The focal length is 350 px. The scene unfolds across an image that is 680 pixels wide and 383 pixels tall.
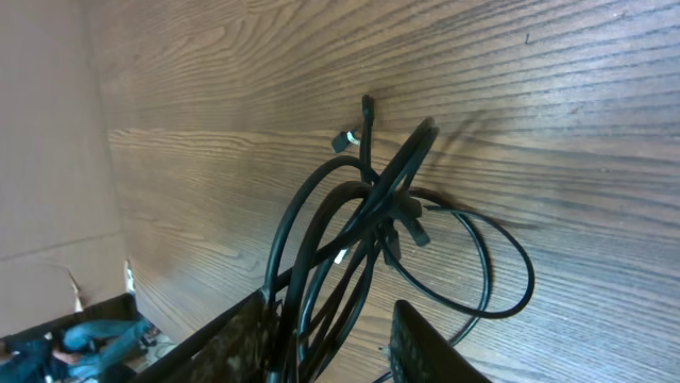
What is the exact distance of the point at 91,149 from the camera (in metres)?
0.72

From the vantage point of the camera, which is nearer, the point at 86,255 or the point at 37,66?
the point at 37,66

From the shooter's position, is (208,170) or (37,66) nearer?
(208,170)

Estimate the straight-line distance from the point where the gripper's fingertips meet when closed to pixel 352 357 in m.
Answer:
0.30

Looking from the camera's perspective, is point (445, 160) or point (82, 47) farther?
point (82, 47)

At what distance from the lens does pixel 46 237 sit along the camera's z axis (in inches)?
26.62

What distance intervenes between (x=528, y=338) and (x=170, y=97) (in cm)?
53.1

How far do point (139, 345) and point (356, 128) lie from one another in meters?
3.86

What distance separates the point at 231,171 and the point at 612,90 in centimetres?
38.6

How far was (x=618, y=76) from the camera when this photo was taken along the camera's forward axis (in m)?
0.18

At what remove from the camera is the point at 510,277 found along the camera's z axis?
240mm

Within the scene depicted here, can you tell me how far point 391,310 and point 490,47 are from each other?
0.748ft

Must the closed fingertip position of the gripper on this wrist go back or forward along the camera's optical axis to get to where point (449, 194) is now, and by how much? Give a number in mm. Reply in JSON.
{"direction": "forward", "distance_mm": 163}

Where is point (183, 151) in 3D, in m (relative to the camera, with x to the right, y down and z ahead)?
(-0.233, -0.058, 0.520)

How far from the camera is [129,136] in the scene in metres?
0.65

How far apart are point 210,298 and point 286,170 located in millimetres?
301

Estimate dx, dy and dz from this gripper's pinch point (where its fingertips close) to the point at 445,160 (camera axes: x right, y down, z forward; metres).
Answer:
(0.081, -0.057, 0.160)

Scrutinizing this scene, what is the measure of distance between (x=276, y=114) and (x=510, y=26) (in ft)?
0.76

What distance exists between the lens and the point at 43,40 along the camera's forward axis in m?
0.65

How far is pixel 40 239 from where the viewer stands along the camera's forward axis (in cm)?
67.0

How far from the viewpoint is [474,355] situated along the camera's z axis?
26.9 centimetres

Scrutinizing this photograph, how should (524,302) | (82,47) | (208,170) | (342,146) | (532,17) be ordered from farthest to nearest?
(82,47), (208,170), (342,146), (524,302), (532,17)

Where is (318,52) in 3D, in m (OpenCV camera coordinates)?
(-0.017, -0.126, 0.315)

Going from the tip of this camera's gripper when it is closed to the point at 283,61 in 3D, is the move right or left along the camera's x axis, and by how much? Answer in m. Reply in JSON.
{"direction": "left", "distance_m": 0.054}

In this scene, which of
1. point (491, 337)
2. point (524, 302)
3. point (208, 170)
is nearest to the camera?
point (524, 302)

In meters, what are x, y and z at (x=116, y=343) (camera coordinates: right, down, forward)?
(-2.024, 1.403, 3.130)

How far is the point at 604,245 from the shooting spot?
0.662 ft
